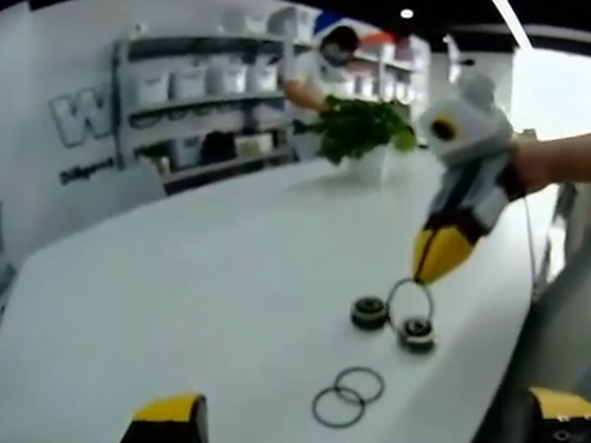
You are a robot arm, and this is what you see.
Q: The surface at <340, 240> closer than the potted plant at <357, 131>?
A. No
B. Yes
A: B
Q: Tell me how far into the scene the surface at <382, 440> sits, measured from the camera.
A. 11 cm
B. 28 cm
C. 18 cm
A: C
Q: Does the surface at <145, 387> lie beyond 60 cm of the camera?
A. No
B. Yes
A: A
Q: Estimate the distance from the camera to the surface at <452, 205>.
A. 6 cm
B. 12 cm
C. 24 cm
A: C
